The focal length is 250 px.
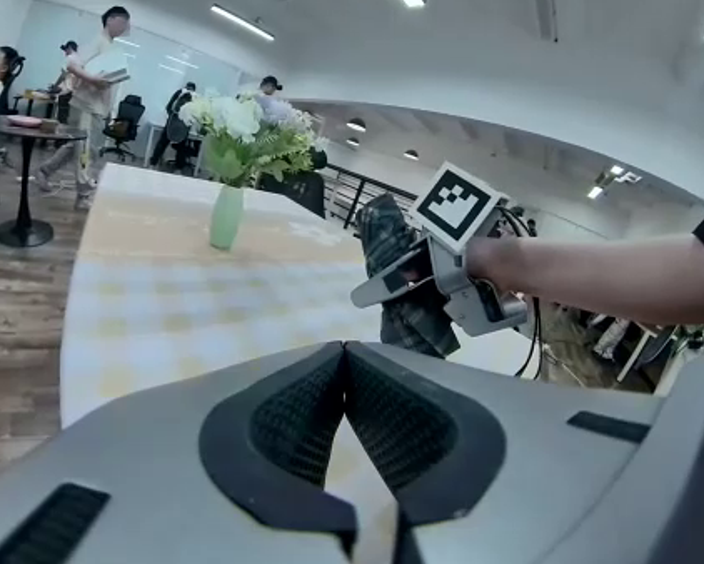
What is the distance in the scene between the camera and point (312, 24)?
3.509m

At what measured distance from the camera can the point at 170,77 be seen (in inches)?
134.67

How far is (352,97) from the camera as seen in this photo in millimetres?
4034

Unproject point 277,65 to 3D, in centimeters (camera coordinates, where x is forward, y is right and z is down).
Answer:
(465.0, -187.8, -531.9)

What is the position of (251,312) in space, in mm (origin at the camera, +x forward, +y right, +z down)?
(396, -161, 54)

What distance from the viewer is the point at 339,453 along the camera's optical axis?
10.02 inches

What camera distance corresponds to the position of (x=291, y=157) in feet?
1.621

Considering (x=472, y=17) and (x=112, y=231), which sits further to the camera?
(x=472, y=17)

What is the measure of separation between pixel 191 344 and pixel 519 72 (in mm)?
4313

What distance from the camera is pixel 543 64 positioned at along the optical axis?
82.35 inches

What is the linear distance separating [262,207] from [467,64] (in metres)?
3.977

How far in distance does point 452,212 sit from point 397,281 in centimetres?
8.4

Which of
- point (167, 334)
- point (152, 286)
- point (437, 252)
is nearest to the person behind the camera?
point (437, 252)

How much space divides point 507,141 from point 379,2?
3695 millimetres

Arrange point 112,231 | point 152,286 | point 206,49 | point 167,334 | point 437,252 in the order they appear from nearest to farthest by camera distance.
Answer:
point 437,252, point 167,334, point 152,286, point 112,231, point 206,49

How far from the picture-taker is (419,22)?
2699 millimetres

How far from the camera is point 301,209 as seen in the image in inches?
46.28

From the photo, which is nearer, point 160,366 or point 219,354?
point 160,366

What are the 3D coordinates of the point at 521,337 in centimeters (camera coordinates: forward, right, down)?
(70.6, 50.9, 18.9)

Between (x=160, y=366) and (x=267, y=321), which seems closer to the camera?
(x=160, y=366)

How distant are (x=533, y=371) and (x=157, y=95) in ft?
22.155

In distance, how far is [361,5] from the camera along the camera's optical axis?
2660 mm

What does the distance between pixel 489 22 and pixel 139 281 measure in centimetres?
470.2
